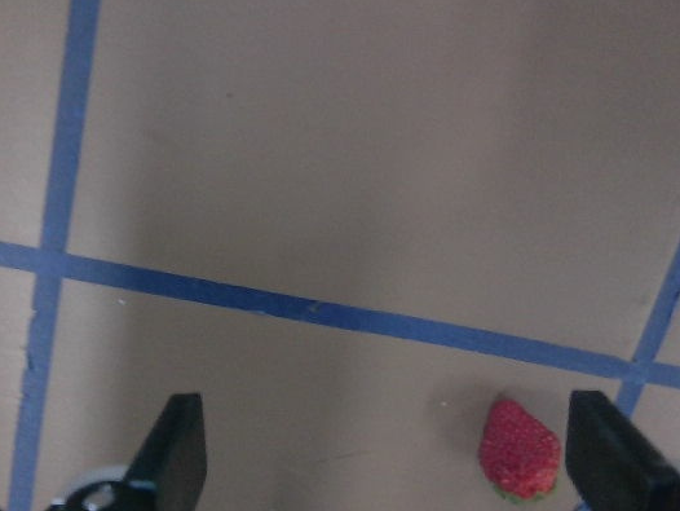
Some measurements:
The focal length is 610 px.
How much distance separates the camera from the spot at x=614, y=52?

21.5 centimeters, roughly.

Between the spot at x=217, y=52 and the spot at x=619, y=161, what's the distance?

It comes to 15.1 centimeters.

How far apart are the spot at x=73, y=457 and the spot at x=167, y=409 in real space, point to point?

Looks like 14.0 centimeters.

The spot at x=167, y=409 or the spot at x=217, y=52, which one's closer?

the spot at x=167, y=409

